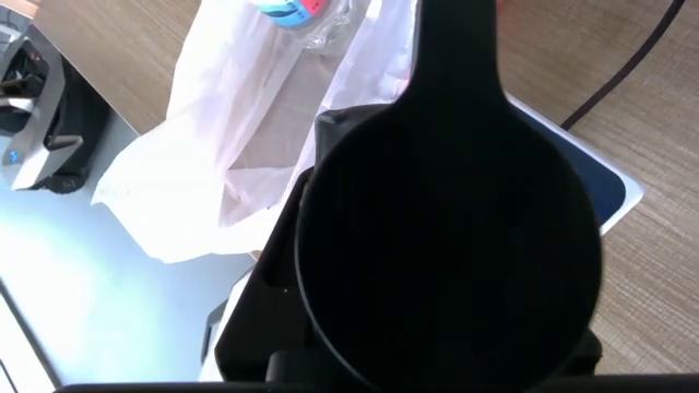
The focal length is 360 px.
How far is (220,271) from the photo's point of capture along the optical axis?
3.939ft

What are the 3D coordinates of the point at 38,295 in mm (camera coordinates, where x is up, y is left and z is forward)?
(-464, 1418, 1628)

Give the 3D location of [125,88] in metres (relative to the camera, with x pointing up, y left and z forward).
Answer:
(0.117, 0.248, 0.395)

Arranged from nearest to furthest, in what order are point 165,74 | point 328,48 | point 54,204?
point 328,48 < point 165,74 < point 54,204

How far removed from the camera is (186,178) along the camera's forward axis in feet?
0.86

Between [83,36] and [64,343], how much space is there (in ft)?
5.41

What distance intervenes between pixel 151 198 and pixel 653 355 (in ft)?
0.97

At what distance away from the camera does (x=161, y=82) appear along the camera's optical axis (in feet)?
1.22

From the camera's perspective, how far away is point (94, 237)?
147.8 cm

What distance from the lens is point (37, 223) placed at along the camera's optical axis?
1.65 meters

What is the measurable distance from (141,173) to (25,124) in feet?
5.35

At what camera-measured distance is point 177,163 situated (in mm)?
251

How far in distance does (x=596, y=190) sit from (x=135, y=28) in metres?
0.46

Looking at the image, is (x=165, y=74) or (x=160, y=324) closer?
(x=165, y=74)

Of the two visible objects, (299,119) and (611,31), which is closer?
(611,31)

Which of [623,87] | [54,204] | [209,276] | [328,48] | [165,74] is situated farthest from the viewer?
[54,204]

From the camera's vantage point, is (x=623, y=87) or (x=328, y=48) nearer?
(x=623, y=87)

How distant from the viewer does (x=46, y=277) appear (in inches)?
63.29

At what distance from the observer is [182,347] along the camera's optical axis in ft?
4.10

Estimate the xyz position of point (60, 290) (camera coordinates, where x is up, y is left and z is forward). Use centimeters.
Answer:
(-42.5, 126.4, 156.0)

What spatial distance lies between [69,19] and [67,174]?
4.160ft

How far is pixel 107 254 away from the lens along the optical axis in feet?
4.71

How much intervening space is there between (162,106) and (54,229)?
168.8 cm
